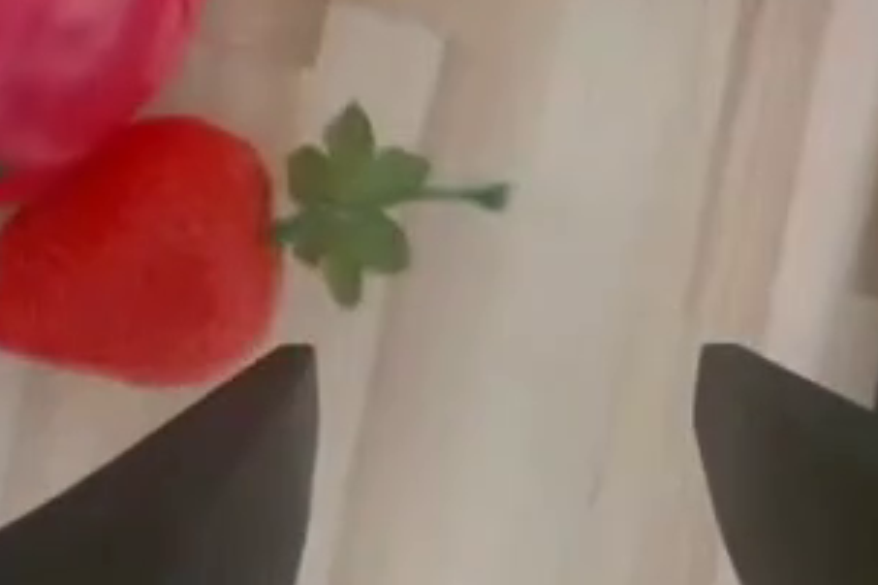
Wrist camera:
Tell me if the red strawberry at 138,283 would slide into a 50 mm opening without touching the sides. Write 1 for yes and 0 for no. 1
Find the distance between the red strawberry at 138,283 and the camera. Approximately 0.123 m.
